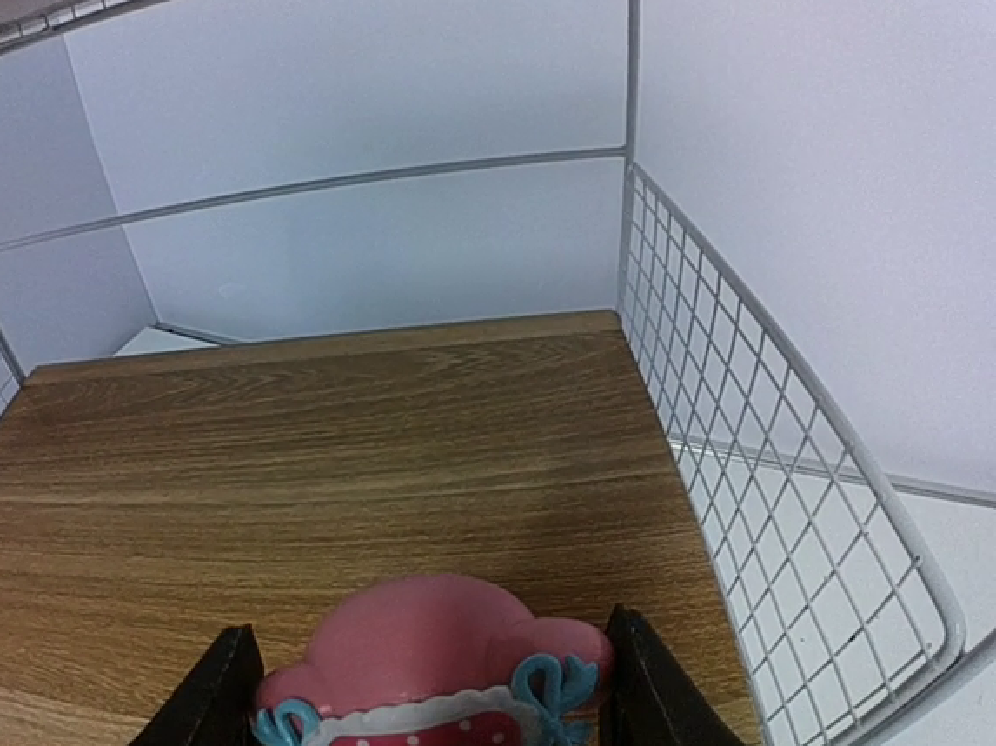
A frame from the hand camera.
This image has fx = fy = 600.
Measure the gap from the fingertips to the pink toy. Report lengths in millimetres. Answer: 23
